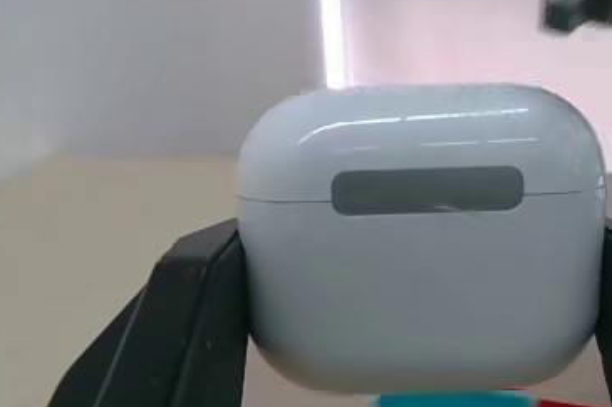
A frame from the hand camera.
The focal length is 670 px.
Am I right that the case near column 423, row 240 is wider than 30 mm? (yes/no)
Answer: Yes.
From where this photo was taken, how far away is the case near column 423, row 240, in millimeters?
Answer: 87
